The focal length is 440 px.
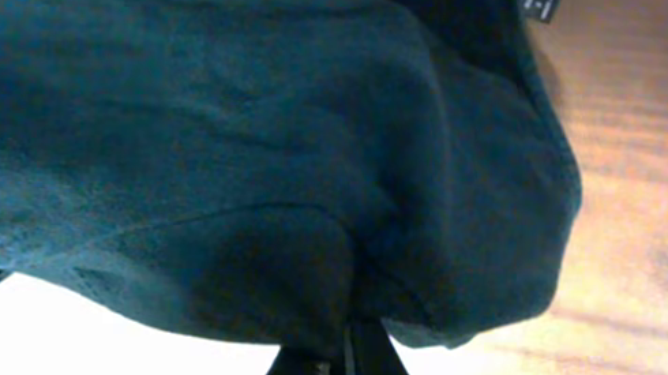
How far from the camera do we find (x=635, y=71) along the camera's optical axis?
176mm

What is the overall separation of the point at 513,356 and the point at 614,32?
15.0 centimetres

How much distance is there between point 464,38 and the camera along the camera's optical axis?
163 millimetres

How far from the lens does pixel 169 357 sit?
0.721 ft

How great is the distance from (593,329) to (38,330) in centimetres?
26.5

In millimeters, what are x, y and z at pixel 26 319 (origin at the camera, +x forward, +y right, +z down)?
(219, -150, 64)

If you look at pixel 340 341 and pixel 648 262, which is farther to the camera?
pixel 648 262

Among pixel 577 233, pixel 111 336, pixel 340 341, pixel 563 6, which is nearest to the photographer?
pixel 340 341

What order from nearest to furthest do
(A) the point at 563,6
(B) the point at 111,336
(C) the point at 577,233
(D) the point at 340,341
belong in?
1. (D) the point at 340,341
2. (A) the point at 563,6
3. (C) the point at 577,233
4. (B) the point at 111,336

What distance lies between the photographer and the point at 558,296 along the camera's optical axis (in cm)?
20.2

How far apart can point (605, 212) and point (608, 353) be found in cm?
7.0

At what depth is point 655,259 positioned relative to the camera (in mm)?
196

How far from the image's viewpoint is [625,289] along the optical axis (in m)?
0.20

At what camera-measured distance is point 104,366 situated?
22.3 cm

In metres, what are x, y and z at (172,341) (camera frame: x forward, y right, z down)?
(0.217, -0.078, 0.074)

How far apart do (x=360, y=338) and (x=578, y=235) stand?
158 millimetres

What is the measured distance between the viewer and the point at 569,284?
20.1 cm

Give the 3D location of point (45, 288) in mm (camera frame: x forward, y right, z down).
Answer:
(214, -138, 48)

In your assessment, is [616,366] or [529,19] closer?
[529,19]

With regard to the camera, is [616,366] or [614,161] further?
[616,366]

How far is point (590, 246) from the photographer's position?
19.6 centimetres

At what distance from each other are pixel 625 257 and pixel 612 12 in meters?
0.10
